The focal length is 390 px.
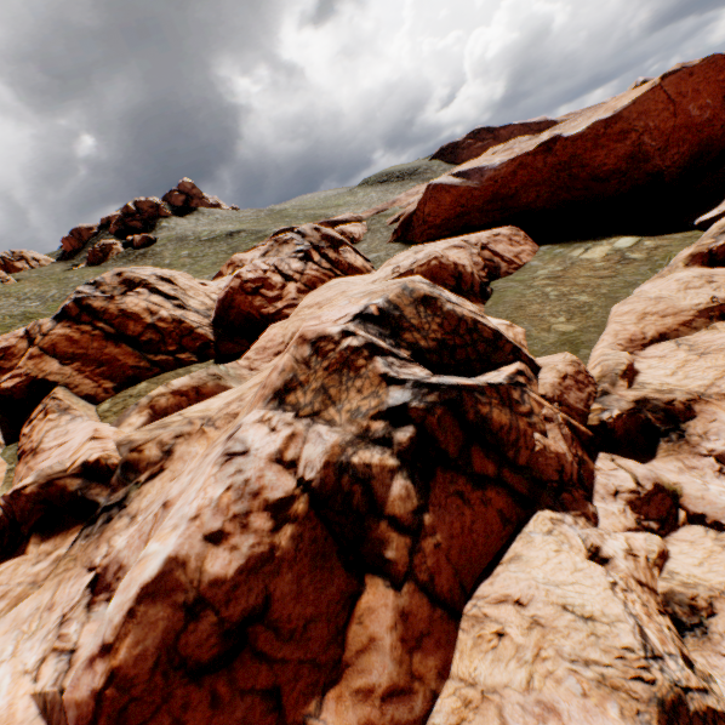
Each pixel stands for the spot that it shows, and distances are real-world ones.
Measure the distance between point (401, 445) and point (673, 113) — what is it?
40.6m

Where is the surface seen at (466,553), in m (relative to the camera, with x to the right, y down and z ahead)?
(2.23, 4.13, 8.46)

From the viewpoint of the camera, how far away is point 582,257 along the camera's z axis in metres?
28.1

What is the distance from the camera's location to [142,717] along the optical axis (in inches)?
245

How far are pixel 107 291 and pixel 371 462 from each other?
1209 inches

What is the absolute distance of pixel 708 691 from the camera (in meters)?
6.23

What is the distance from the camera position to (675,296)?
1689 cm

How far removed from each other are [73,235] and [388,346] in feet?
287

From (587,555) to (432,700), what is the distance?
4.45 m

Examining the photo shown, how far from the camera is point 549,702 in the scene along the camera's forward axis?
5927 mm

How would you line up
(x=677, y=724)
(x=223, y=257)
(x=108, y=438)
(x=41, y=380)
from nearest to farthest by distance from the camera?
(x=677, y=724) < (x=108, y=438) < (x=41, y=380) < (x=223, y=257)

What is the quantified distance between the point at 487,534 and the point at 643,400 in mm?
7603

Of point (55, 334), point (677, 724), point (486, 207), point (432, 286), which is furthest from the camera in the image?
point (486, 207)

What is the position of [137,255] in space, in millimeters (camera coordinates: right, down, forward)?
(-36801, -17542, 62397)

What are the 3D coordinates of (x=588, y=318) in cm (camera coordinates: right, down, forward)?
(1198, -236, 2091)

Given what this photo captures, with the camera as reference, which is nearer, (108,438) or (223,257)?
(108,438)

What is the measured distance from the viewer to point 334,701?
6.98 m

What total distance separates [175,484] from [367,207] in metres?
57.8

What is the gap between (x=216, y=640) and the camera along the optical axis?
6.90m

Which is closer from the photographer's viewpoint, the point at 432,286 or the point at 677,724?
the point at 677,724

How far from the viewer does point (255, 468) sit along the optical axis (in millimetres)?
8696

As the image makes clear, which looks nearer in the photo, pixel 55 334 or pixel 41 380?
pixel 41 380

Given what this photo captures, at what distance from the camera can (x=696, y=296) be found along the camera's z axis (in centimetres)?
1638
